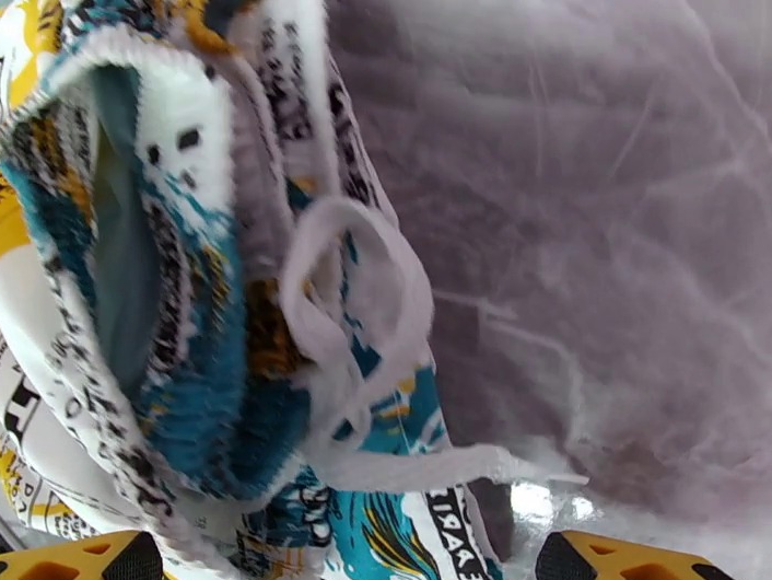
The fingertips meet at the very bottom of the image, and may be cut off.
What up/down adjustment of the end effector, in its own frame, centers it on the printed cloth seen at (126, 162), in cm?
Up by 7.9 centimetres.
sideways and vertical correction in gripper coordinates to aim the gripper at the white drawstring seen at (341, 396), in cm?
Left by 0.4 centimetres, up by 3.2 centimetres.
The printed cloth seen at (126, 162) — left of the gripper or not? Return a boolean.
True
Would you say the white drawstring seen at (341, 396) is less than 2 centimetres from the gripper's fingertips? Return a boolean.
False
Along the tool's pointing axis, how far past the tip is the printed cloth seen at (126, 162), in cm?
3.7 centimetres.
